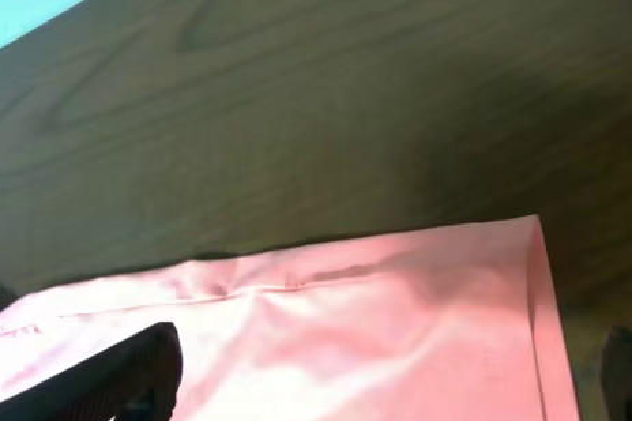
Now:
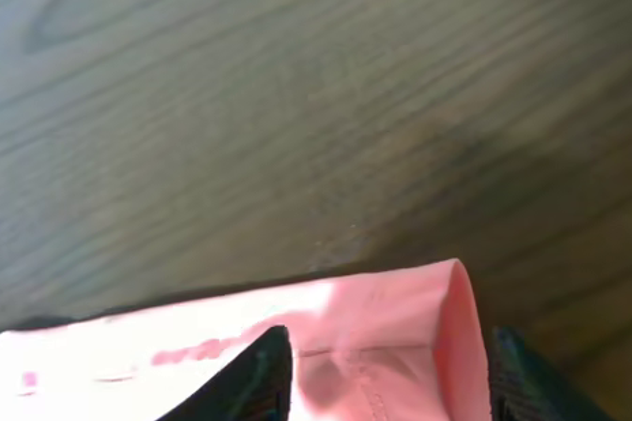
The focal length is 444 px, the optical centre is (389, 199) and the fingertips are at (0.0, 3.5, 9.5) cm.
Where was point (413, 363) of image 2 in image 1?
[513, 273]
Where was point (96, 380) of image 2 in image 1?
[270, 293]
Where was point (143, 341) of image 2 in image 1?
[303, 266]
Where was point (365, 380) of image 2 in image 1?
[479, 284]
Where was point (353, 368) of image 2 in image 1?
[470, 277]
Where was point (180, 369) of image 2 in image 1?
[338, 283]
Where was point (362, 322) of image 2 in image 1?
[476, 251]
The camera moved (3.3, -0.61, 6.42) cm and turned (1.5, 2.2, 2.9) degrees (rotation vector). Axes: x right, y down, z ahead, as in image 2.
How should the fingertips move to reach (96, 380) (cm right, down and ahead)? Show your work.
Match in image 1: (270, 293)
Lens distortion: small
Corrected for the turn = (270, 293) rotated by (-1.5, -2.2, -2.9) degrees = (256, 313)
Parallax in x = 256 - 96 = 160 px
Pixels from centre = 256 - 389 = -133 px
Depth = (focal length * move right - pixels from centre * move ahead) / parallax = (444 * 3.3 - (-133) * 6.42) / 160 = (1465.2 - (-853.86)) / 160 = 2319.06 / 160 = 14.5 cm
Right of the camera ≈ -9.7 cm
Down from the camera ≈ 6.0 cm
Offset = (right, down, depth) - fingertips = (-9.7, 6.0, 14.5) - (0.0, 3.5, 9.5) = (-9.7, 2.5, 5.0) cm
If I closed now, would that point be between the fingertips? no
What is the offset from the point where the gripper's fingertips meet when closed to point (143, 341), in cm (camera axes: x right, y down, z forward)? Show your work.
Match in image 1: (303, 266)
Lens distortion: small
Corrected for the turn = (303, 266) rotated by (-1.5, -2.2, -2.9) degrees = (289, 283)
Parallax in x = 289 - 143 = 146 px
Pixels from centre = 289 - 389 = -100 px
Depth = (focal length * move right - pixels from centre * move ahead) / parallax = (444 * 3.3 - (-100) * 6.42) / 146 = (1465.2 - (-642)) / 146 = 2107.2 / 146 = 14.4 cm
Right of the camera = (x - centre x) * depth / focal length = (143 - 389) * 14.4 / 444 = -8.0 cm
Down from the camera = (y - centre y) * depth / focal length = (341 - 199) * 14.4 / 444 = 4.6 cm
Offset = (right, down, depth) - fingertips = (-8.0, 4.6, 14.4) - (0.0, 3.5, 9.5) = (-8.0, 1.1, 4.9) cm
If I closed now, would that point be between the fingertips? no
